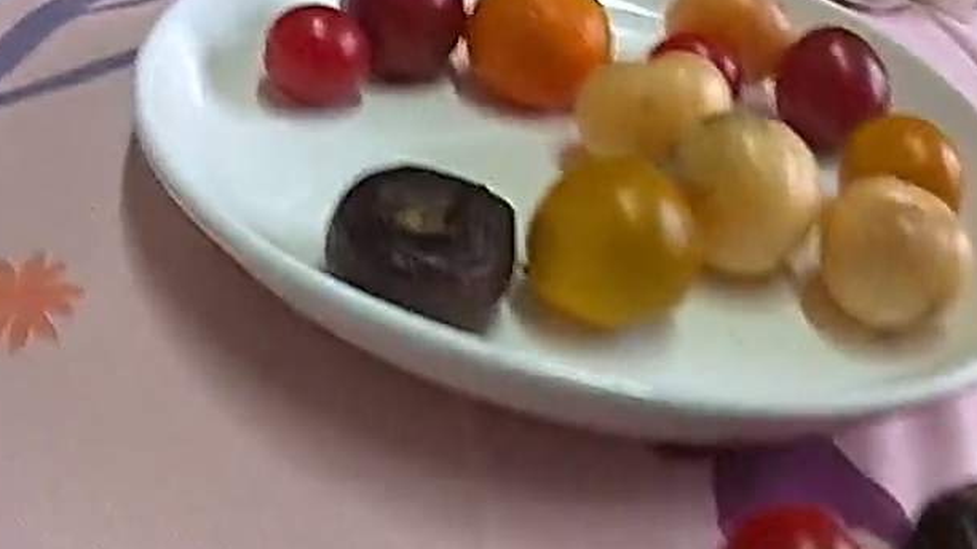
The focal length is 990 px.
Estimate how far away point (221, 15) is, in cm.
28.4
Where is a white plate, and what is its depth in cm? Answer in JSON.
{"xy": [248, 166], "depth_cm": 25.2}
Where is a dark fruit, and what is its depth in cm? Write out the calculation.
Location: (425, 240)
Edges: (335, 208), (513, 273)
Span in pixels = √((513 − 335)² + (273 − 208)²) = 189 px
Actual span ≈ 4.0 cm
Distance from the camera = focal length × actual span / span in pixels = 990 × 4.0 / 189 = 21.0 cm
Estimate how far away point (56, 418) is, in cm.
20.2
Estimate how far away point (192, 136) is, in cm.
23.7
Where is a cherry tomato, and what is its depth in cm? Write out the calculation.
Location: (310, 51)
Edges: (264, 55), (369, 55)
Span in pixels = 369 − 264 = 105 px
Actual span ≈ 3.0 cm
Distance from the camera = focal length × actual span / span in pixels = 990 × 3.0 / 105 = 28.3 cm
